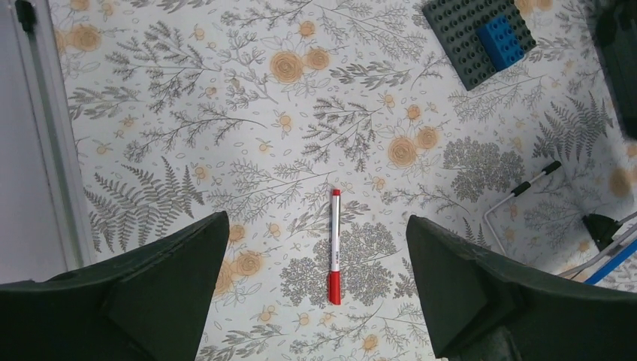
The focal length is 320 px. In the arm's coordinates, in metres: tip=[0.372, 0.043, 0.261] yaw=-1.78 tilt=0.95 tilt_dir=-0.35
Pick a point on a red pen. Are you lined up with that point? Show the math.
Red pen: pixel (334, 247)
Going straight down, the gripper lands at: (278, 211)
Error right in the image: about 0.069 m
Error up in the image: about -0.045 m
Image right, in the arm's axes = (cos(yaw), sin(yaw)) = (cos(-1.78), sin(-1.78)) = (-0.208, -0.978)
Image up, in the arm's axes = (-sin(yaw), cos(yaw)) = (0.978, -0.208)
Move = error right * image right + error up * image up = 0.069 * (-0.208, -0.978) + (-0.045) * (0.978, -0.208) = (-0.058, -0.058) m
Goal = tip + move = (0.372, 0.043) + (-0.058, -0.058) = (0.314, -0.015) m
Length of the move = sqrt((-0.058)^2 + (-0.058)^2) = 0.082 m
Lined up (within 0.02 m)? 0.082 >= 0.02, so no
